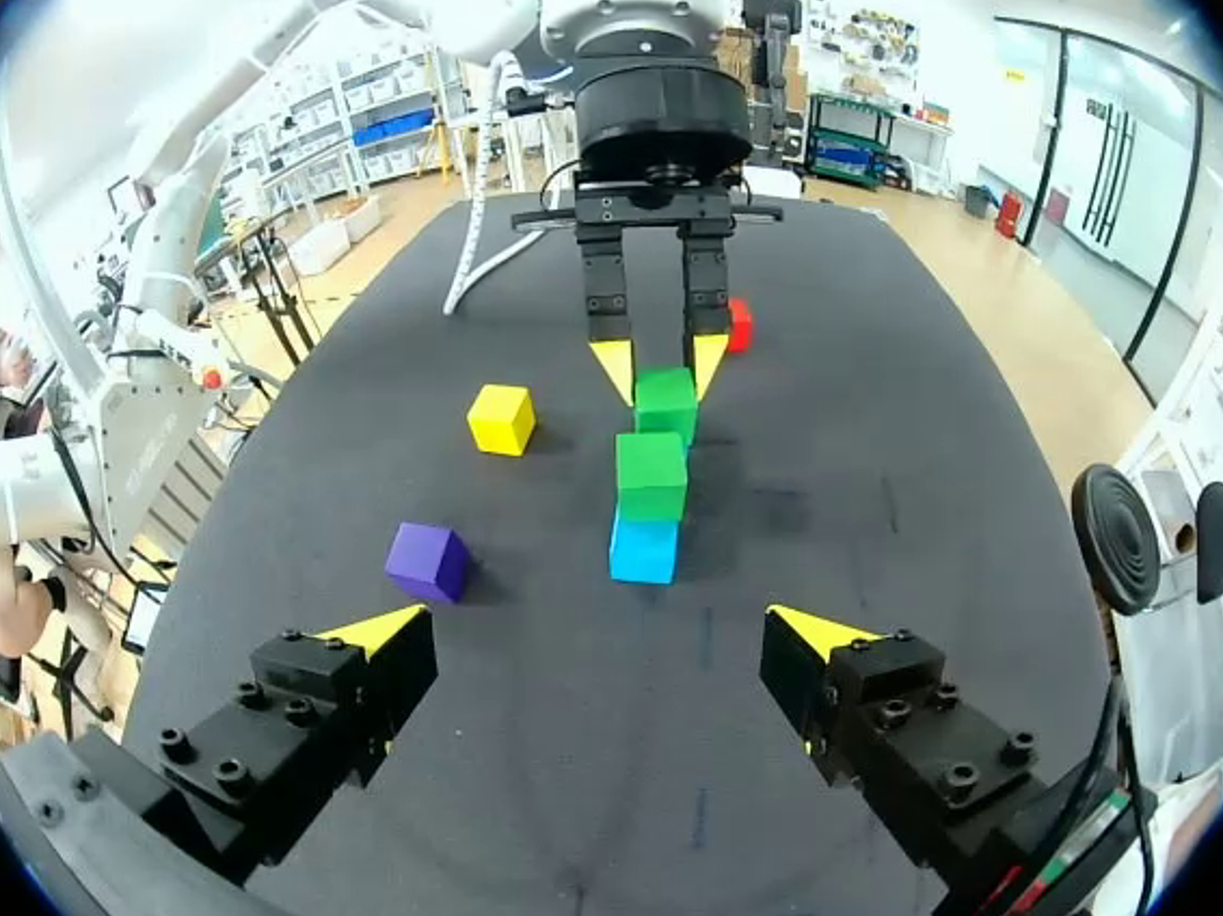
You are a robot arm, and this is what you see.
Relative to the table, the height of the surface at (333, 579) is 0 centimetres.
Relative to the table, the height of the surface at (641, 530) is 3 centimetres.
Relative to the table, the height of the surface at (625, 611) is 0 centimetres.
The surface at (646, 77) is 20 centimetres above the table.
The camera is 21 centimetres above the table.
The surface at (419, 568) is 3 centimetres above the table.
